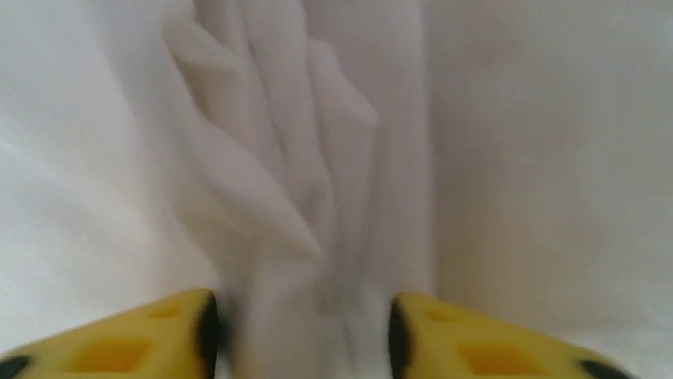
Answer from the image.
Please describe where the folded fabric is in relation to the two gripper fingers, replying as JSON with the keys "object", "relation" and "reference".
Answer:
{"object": "folded fabric", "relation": "between", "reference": "the two gripper fingers"}
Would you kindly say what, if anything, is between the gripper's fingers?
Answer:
A bunched-up fold of pale fabric is between the gripper's fingers.
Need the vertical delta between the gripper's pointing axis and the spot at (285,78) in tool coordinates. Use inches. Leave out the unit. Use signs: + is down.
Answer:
-1.6
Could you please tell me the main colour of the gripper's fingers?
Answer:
The gripper's fingers are mainly yellow.
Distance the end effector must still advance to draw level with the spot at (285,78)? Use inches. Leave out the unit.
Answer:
1.2
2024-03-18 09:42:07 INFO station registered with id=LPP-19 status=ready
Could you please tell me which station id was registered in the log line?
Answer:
The registered station id is LPP-19.
